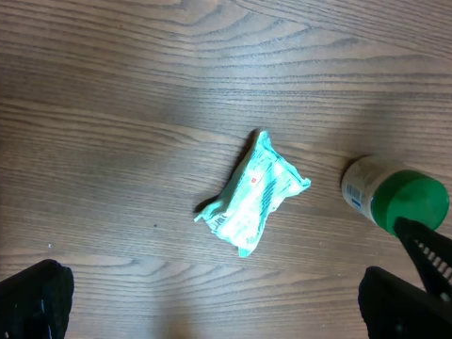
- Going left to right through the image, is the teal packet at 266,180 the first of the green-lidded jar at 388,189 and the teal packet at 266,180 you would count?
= yes
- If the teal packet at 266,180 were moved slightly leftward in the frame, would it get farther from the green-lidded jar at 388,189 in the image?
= yes
